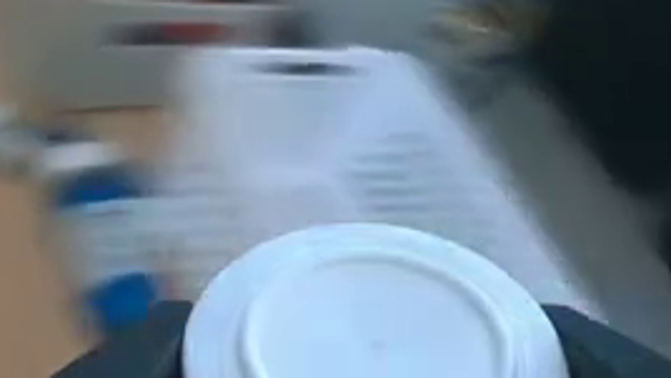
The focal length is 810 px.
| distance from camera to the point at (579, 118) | 245.4 centimetres |
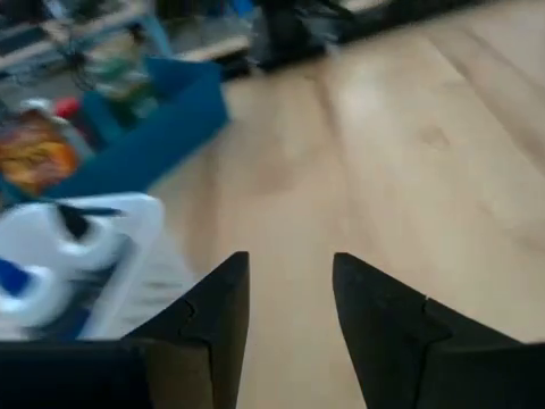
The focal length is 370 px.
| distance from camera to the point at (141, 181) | 38.2 centimetres |
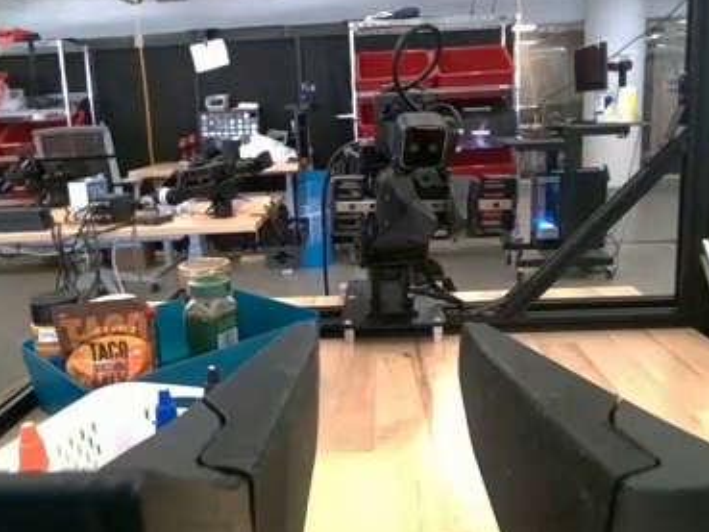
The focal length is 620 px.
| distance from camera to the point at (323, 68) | 467.9 centimetres |
